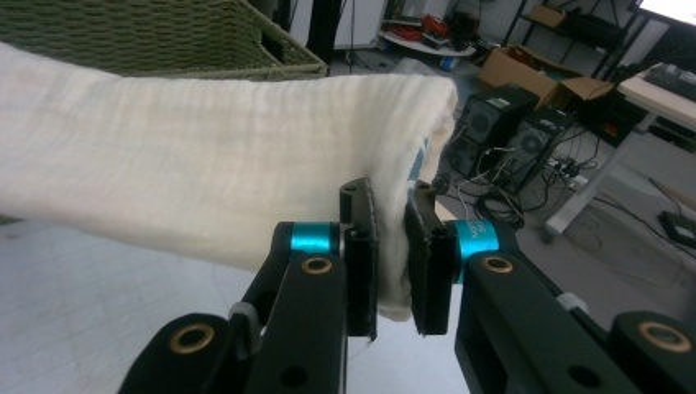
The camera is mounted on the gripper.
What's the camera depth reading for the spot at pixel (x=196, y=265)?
0.32 m
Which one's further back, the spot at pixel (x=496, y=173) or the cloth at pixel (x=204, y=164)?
The spot at pixel (x=496, y=173)
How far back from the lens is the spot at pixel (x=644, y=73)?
1.22 m
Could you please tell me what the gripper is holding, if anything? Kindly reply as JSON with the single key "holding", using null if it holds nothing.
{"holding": "cream-coloured cloth"}
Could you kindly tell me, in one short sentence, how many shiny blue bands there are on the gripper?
There are two shiny blue bands on the gripper.
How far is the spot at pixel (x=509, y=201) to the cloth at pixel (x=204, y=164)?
1.67 m
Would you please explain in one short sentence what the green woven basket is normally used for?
It is normally used for storing or carrying things.
